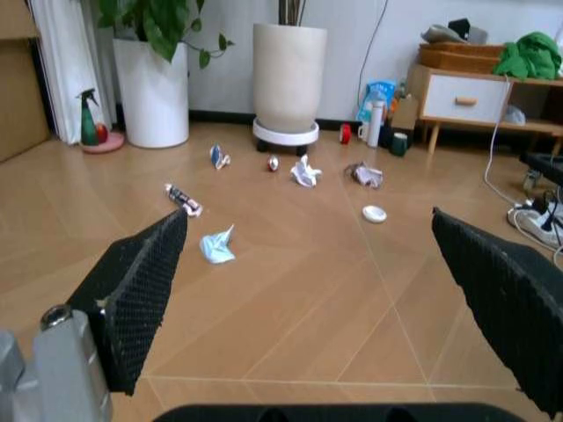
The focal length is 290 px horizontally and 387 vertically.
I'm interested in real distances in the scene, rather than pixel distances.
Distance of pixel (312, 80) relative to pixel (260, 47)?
29.2 cm.
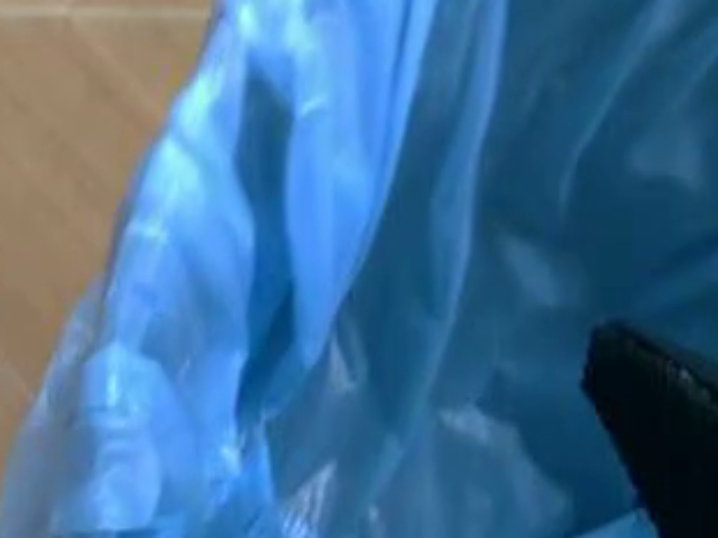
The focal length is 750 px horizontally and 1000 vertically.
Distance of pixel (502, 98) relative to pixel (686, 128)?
5.0 cm.
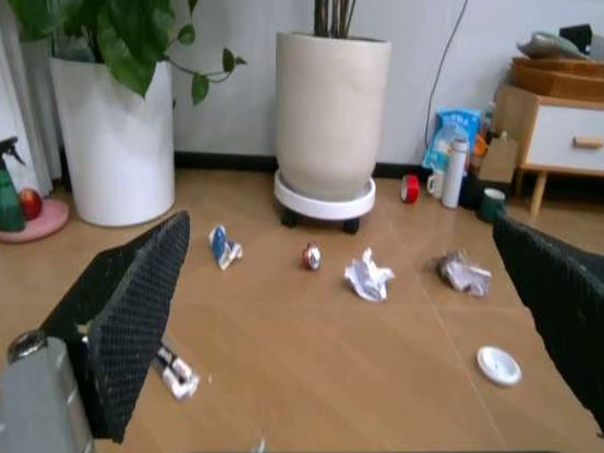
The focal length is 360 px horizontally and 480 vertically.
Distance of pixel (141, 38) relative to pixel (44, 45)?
54.1 cm.
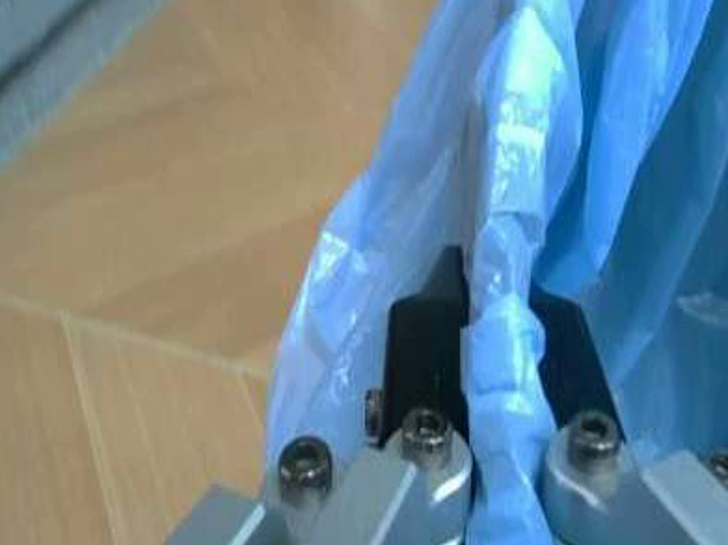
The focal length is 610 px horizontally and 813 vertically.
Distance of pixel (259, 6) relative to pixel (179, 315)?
54.4 cm.
